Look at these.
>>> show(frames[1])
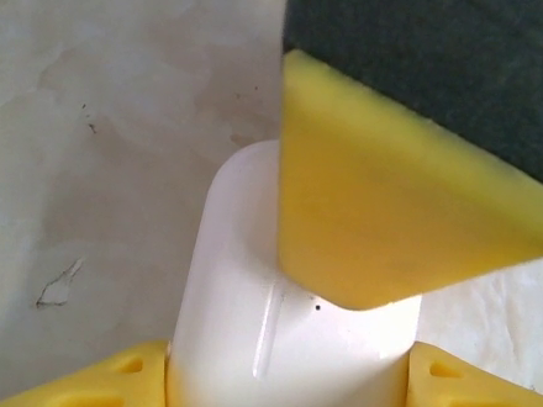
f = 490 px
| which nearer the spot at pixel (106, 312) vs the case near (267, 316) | case near (267, 316) |
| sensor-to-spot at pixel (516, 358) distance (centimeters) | 17.8 |
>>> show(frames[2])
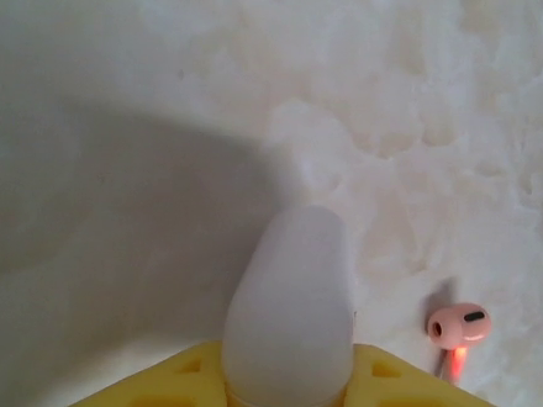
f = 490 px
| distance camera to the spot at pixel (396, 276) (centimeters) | 16.0 |
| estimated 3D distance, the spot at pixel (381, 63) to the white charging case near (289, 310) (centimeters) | 10.5 |
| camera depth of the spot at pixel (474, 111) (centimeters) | 18.8 |
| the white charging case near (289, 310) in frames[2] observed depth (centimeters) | 7.3 |
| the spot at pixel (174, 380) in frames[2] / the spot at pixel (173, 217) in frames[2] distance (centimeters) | 4.5 |
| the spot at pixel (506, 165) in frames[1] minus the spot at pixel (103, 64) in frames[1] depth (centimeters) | -12.5 |
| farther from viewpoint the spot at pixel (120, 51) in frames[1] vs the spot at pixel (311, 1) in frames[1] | spot at pixel (120, 51) in frames[1] |
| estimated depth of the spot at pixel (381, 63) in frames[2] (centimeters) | 15.3 |
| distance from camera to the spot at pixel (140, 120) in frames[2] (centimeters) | 10.5 |
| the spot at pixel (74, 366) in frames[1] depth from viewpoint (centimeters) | 13.3 |
